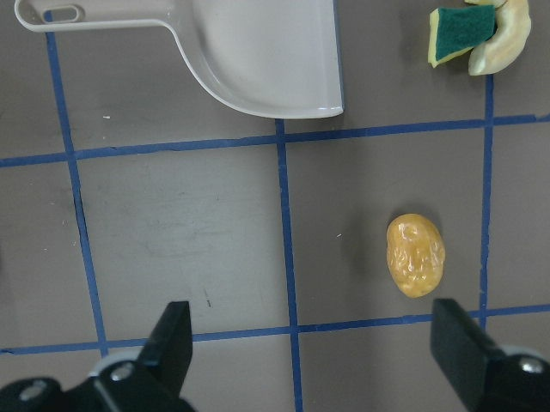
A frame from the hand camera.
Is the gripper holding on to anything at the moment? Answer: No, it's holding nothing.
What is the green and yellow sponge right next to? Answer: It is next to a pale, curved object that looks like a toy banana or a cashew.
What's the camera's distance to the surface at (296, 124)? Reply in plain English. Answer: Somewhere near 17.9 inches.
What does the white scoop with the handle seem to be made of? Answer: It seems to be made of smooth, glossy plastic.
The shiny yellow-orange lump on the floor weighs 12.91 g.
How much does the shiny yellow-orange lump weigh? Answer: 12.91 g
What depth does the camera see the surface at (211, 325) at? Reply in plain English. Answer: 19.6 inches, roughly.
